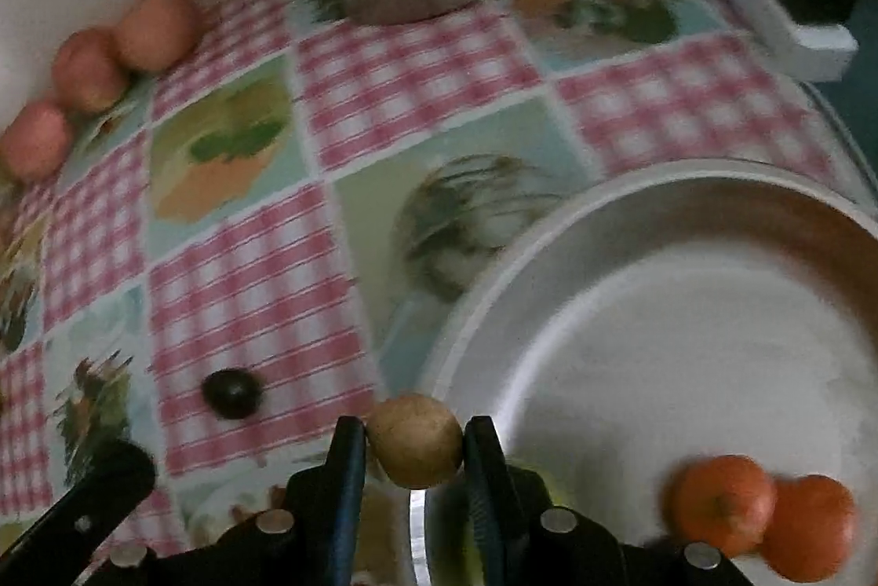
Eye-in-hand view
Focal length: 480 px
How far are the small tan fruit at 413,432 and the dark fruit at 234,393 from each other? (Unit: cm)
10.9 cm
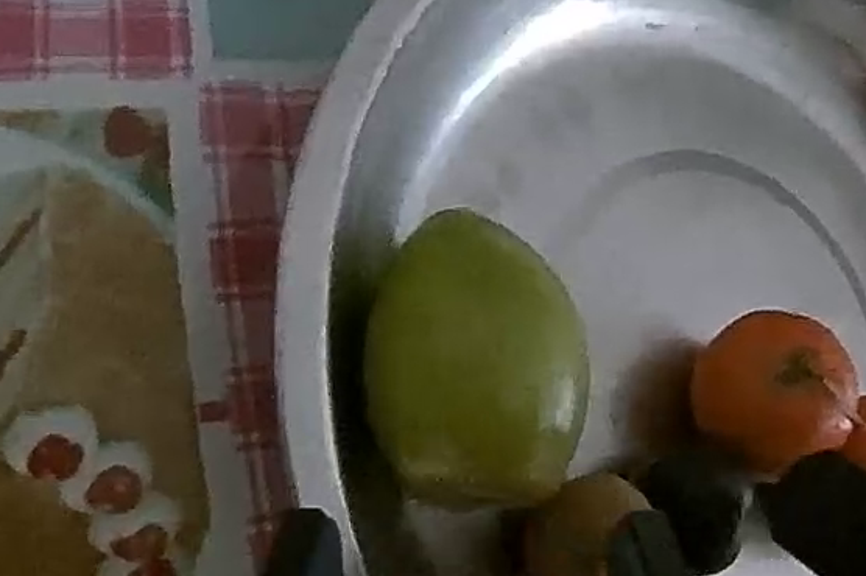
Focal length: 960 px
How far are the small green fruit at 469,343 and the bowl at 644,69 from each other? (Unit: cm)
10.3 cm
